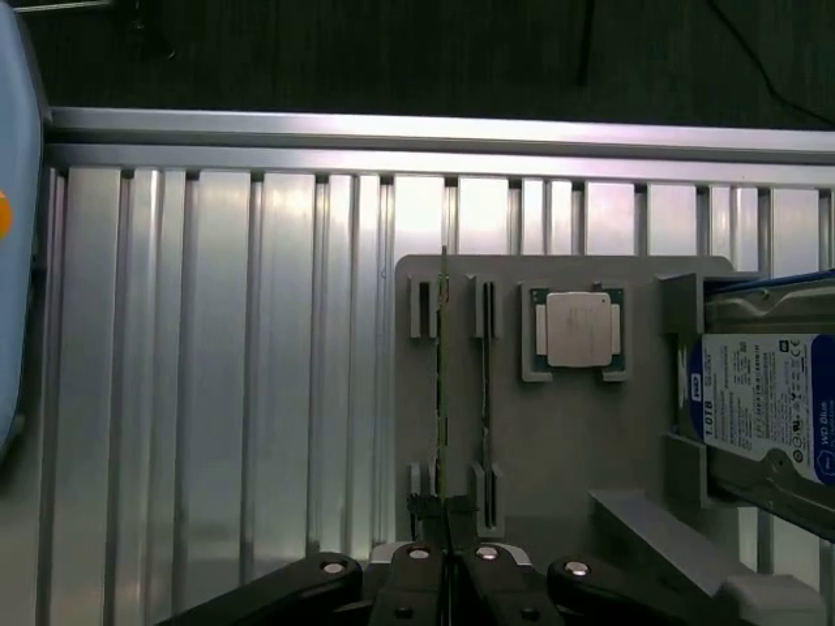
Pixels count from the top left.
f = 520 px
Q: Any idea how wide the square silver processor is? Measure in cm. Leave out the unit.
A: 3.7
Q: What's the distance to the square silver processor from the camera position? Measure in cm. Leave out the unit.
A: 29.4
